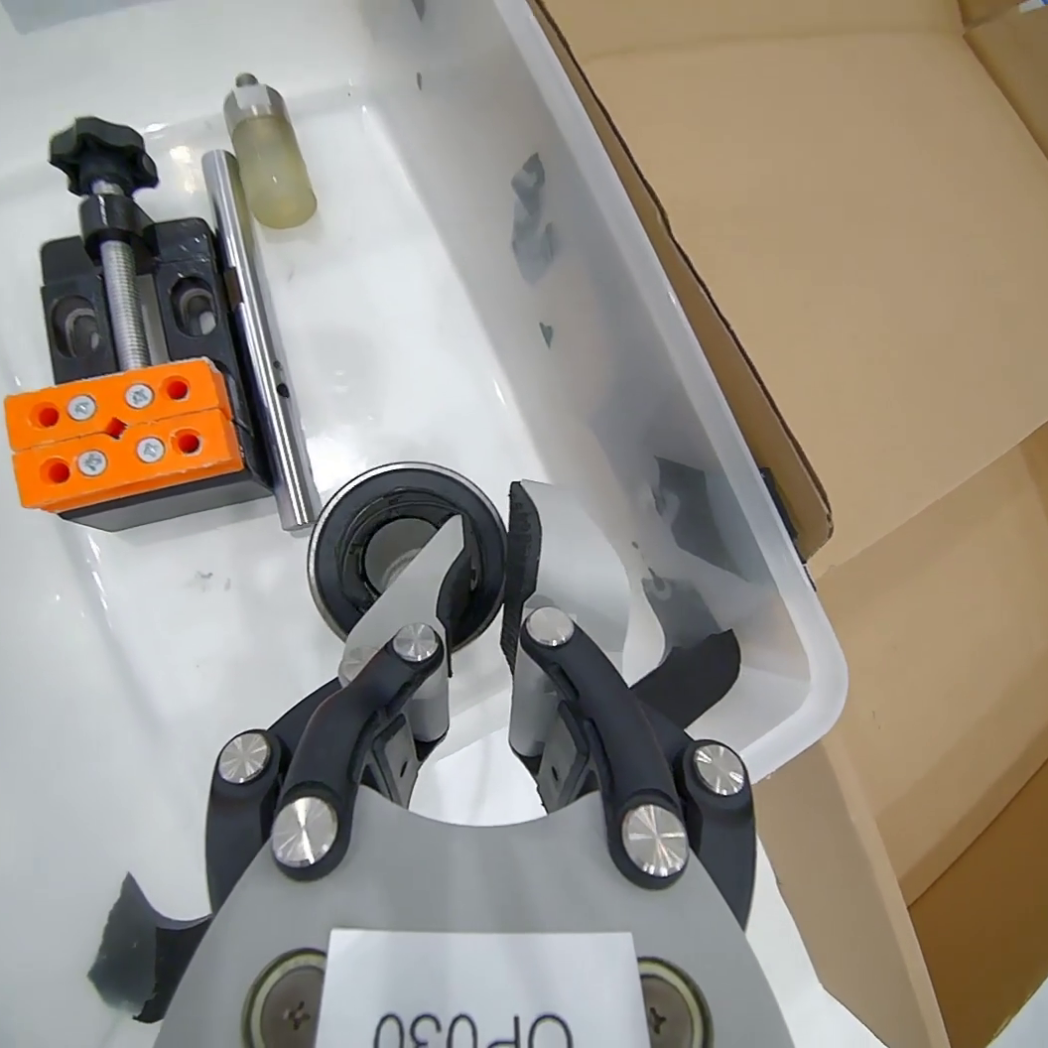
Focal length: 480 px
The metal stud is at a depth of eighteen centimetres.
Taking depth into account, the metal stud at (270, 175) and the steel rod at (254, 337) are seven centimetres apart.
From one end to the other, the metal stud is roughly six centimetres.
